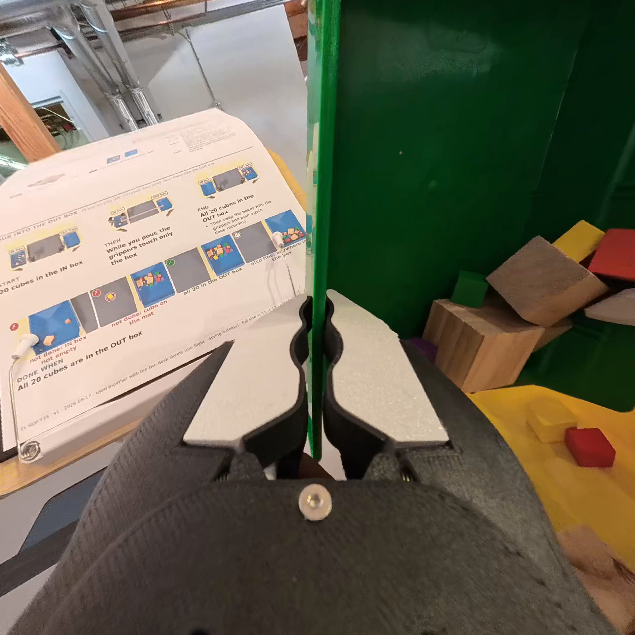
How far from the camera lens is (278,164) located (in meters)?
0.289

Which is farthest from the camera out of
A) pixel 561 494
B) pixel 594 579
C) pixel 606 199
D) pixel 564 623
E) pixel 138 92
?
pixel 138 92

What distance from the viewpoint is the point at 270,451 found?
69 mm

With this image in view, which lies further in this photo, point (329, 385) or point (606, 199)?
point (606, 199)

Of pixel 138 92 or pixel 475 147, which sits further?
pixel 138 92

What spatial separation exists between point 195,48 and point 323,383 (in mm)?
4914

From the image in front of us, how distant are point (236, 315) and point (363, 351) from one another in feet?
0.518

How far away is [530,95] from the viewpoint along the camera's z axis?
17.1 cm

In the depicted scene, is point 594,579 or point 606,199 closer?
point 594,579

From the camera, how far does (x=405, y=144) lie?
165 millimetres

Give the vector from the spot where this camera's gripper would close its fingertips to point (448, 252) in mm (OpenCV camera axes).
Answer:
(98, -38, 56)

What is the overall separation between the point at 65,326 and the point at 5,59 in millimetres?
4015

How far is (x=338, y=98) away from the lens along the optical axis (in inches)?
5.76

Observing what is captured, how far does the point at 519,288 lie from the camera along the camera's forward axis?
173 mm

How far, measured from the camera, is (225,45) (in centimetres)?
343.1

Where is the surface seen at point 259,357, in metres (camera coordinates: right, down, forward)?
(-0.019, 0.013, 0.088)

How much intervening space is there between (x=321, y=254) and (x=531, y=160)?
19.2 cm

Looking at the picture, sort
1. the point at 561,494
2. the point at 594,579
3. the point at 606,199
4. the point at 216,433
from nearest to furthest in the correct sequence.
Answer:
the point at 216,433 < the point at 594,579 < the point at 606,199 < the point at 561,494

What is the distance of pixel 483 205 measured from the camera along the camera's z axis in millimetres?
193

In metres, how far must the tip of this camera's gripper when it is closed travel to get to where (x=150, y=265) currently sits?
0.182

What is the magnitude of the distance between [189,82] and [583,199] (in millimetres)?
4740

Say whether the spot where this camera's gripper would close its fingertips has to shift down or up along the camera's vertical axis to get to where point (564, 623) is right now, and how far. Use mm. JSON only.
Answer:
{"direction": "down", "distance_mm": 53}

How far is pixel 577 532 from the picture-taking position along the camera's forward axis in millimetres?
155

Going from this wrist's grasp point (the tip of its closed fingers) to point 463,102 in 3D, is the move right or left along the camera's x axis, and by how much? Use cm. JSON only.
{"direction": "right", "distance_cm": 8.9}

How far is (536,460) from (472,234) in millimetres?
198

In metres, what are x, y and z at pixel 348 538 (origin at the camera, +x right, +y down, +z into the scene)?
(0.005, 0.037, 0.045)

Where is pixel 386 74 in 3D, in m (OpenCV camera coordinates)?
(0.038, -0.135, 0.148)
